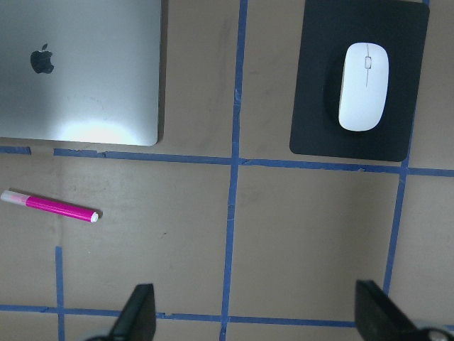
Question: So is the pen left of the fingers, or right of them?
Answer: left

Question: In the image from the wrist camera, what shift lines the gripper up on the mouse, in centimeters? Digits only. Count right and down as positive.
Answer: [16.1, -13.4]

Question: In this wrist-cam shot, is the notebook on the left or the right side of the fingers?
Answer: left

Question: How far above or below the gripper's pointing line does the notebook sit in the in-hand camera, in centimeters? Digits only. Positive means down.
Answer: -15.6

Question: Measured only along the gripper's pointing direction, how far away from the fingertips is the pen, in centimeters? Digits only.
Answer: 29.7

Question: How far ahead along the tool axis is the notebook from the TCP, in centimeters? Digits only.
Answer: 29.0

